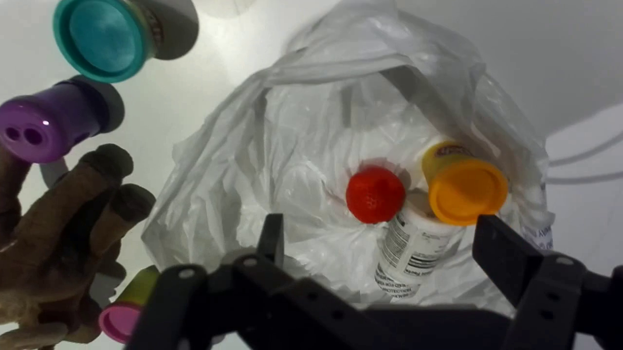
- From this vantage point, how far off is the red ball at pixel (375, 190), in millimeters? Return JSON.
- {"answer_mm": 266}
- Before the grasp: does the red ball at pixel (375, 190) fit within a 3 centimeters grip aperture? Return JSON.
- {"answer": false}
